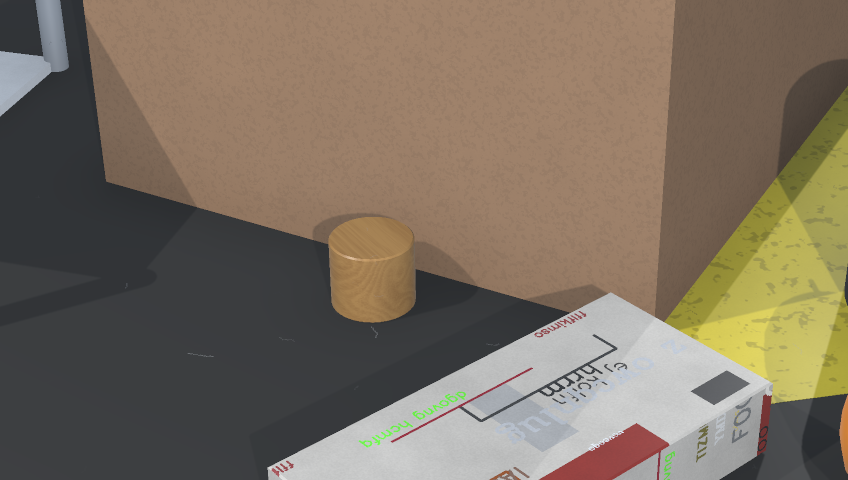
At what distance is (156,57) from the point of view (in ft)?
2.636

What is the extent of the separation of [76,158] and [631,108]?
1.089 ft

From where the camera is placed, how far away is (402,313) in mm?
749

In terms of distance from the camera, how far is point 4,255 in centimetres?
80.0

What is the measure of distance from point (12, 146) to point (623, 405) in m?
0.409

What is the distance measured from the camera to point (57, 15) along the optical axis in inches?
37.79

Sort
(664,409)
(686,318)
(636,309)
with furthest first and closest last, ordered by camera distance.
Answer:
(686,318)
(636,309)
(664,409)

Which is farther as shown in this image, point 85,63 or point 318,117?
point 85,63

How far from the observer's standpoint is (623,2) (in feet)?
2.181

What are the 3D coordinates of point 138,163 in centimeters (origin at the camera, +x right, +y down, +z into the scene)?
(-14.3, -3.8, 84.3)

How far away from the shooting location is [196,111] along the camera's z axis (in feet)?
2.647

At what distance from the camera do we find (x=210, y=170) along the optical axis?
32.30 inches

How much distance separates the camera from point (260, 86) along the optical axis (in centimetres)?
77.9

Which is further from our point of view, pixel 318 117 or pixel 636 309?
pixel 318 117

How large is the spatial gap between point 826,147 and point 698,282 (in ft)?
0.508

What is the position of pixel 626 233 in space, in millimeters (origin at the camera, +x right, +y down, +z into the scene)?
(86, -3, 715)

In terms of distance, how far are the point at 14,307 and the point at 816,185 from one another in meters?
0.395
